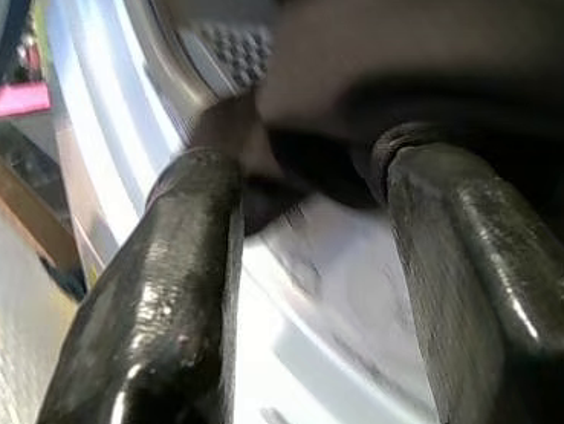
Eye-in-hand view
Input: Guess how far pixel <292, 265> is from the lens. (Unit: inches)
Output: 9.8 inches
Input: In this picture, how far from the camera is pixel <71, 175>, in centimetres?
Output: 35.8 centimetres
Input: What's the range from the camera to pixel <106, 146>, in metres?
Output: 0.314 metres
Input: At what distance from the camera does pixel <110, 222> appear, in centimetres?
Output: 31.4 centimetres
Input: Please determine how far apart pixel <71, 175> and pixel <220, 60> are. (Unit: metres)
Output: 0.137 metres
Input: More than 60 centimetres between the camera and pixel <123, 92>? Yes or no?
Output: no
